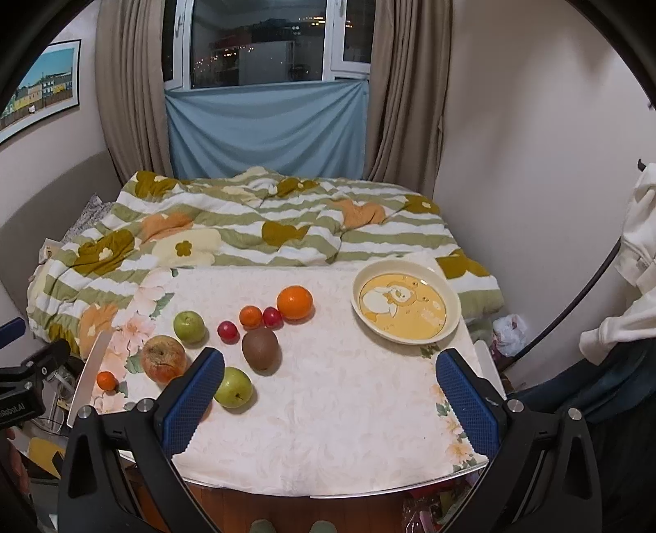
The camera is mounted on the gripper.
camera-to-surface at (250, 85) distance	1136 millimetres
direct distance the surface at (250, 85)–the surface at (238, 140)	379 millimetres
Euclidean distance the surface at (409, 216) to the surface at (409, 362)	847 millimetres
the surface at (409, 362) depth (from camera)	357 millimetres
